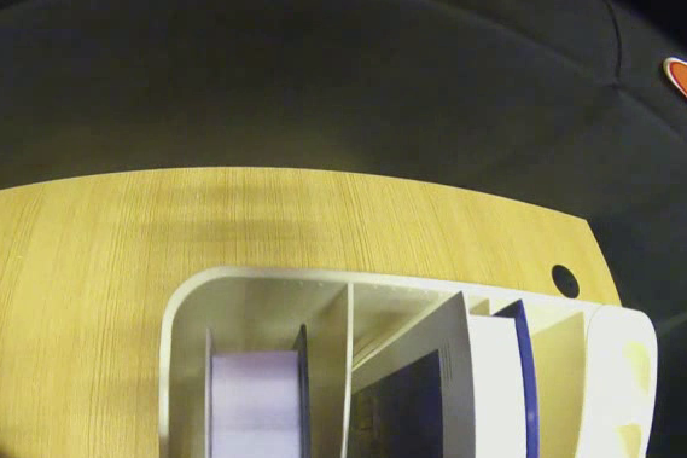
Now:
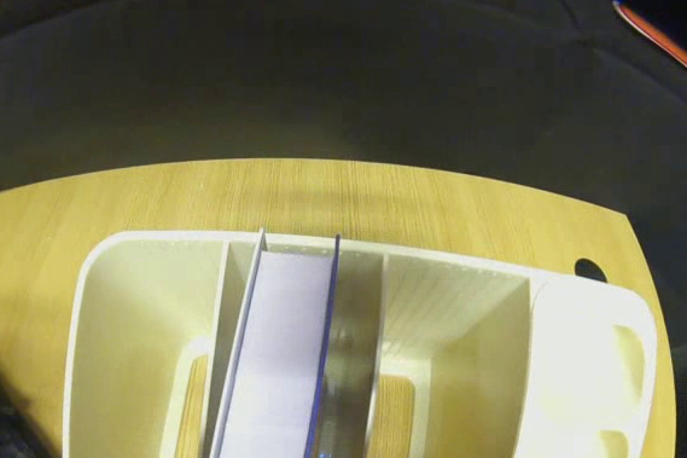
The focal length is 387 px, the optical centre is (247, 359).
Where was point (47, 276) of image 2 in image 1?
[23, 304]
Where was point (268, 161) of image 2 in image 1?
[264, 171]
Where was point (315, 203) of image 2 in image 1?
[322, 220]
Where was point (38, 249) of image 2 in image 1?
[4, 271]
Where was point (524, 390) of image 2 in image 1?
[579, 403]
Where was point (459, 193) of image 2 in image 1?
[451, 208]
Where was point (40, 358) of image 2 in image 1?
[30, 402]
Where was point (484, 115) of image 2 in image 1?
[497, 140]
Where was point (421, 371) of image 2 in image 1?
hidden
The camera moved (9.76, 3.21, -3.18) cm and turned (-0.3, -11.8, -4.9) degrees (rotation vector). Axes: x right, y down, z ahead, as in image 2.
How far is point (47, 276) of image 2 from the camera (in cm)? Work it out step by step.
In image 1: (23, 304)
Lens distortion: too large to triangulate
Estimated depth ≈ 43.5 cm
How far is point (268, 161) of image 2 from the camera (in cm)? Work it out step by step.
In image 1: (264, 171)
Lens distortion: too large to triangulate
Estimated depth ≈ 42.1 cm
